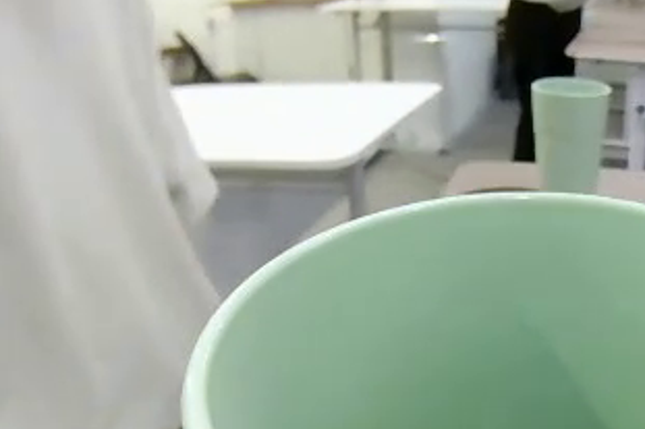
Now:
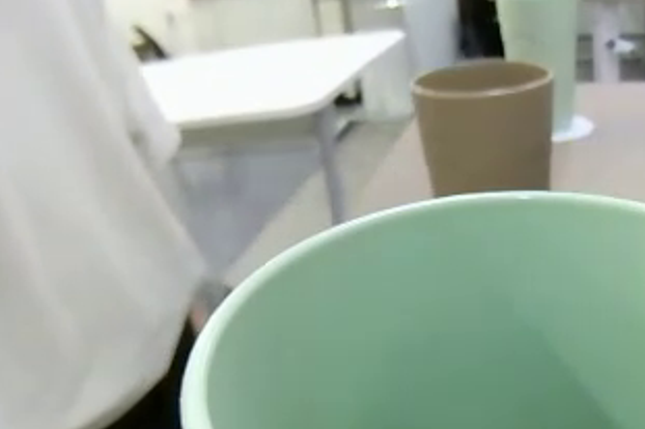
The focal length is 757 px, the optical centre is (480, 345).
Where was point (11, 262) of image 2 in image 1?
[54, 317]
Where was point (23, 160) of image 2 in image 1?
[71, 221]
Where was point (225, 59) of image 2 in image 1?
[263, 92]
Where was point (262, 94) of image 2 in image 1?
[297, 139]
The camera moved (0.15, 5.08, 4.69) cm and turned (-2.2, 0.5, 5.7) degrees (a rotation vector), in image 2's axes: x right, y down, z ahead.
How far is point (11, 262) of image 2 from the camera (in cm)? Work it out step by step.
Same point in image 1: (54, 317)
Lens distortion: too large to triangulate
Depth ≈ 46.1 cm
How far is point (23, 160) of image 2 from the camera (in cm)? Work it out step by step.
Same point in image 1: (71, 221)
Lens distortion: too large to triangulate
Depth ≈ 47.0 cm
